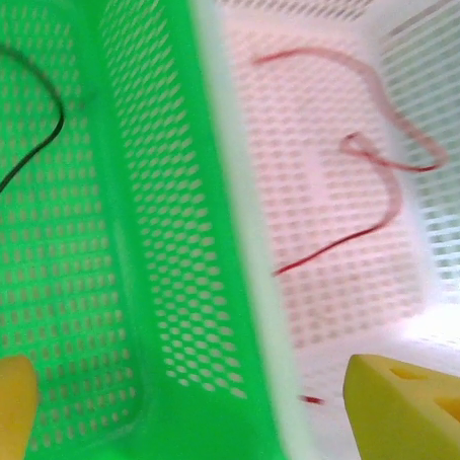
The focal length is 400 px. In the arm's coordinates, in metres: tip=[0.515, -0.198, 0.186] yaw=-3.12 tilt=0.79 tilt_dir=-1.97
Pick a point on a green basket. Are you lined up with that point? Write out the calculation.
Green basket: at (111, 275)
Where the gripper would land if lowered vertically: (90, 351)
Error right in the image ≈ 0.011 m
Error up in the image ≈ 0.046 m
Image right, in the arm's axes = (cos(yaw), sin(yaw)) = (cos(-3.12), sin(-3.12)) = (-1.000, -0.022)
Image up, in the arm's axes = (-sin(yaw), cos(yaw)) = (0.022, -1.000)
Move = error right · image right + error up · image up = 0.011 · (-1.000, -0.022) + 0.046 · (0.022, -1.000) = (-0.010, -0.046) m
Target = tip + move = (0.515, -0.198) + (-0.010, -0.046) = (0.505, -0.244) m
Distance to move = √((-0.010)² + (-0.046)²) = 0.047 m
Lined up (within 0.02 m)? 0.047 ≥ 0.02, so no
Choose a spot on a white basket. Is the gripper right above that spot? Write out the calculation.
White basket: at (412, 292)
Where the gripper would land if lowered vertically: (90, 351)
Error right in the image ≈ 0.264 m
Error up in the image ≈ 0.040 m
Image right, in the arm's axes = (cos(yaw), sin(yaw)) = (cos(-3.12), sin(-3.12)) = (-1.000, -0.022)
Image up, in the arm's axes = (-sin(yaw), cos(yaw)) = (0.022, -1.000)
Move = error right · image right + error up · image up = 0.264 · (-1.000, -0.022) + 0.040 · (0.022, -1.000) = (-0.263, -0.046) m
Target = tip + move = (0.515, -0.198) + (-0.263, -0.046) = (0.252, -0.244) m
Distance to move = √((-0.263)² + (-0.046)²) = 0.267 m
Lined up (within 0.02 m)? 0.267 ≥ 0.02, so no
